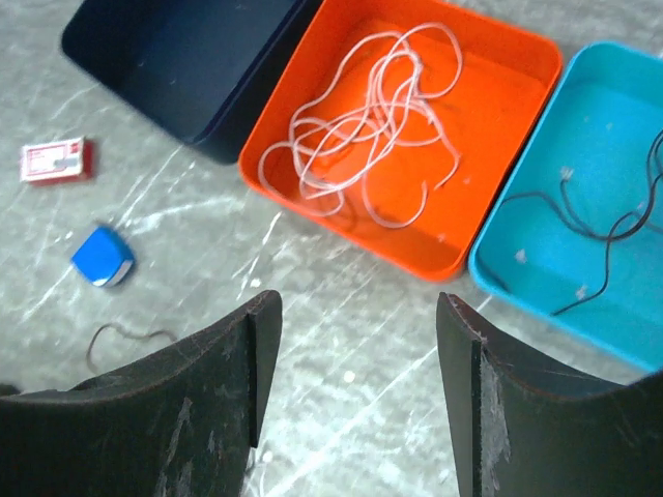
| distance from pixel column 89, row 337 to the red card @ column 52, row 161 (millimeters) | 174 |
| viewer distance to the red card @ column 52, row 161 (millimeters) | 459 |
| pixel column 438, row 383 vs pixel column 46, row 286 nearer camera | pixel column 438, row 383 |
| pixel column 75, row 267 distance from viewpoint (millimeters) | 454 |
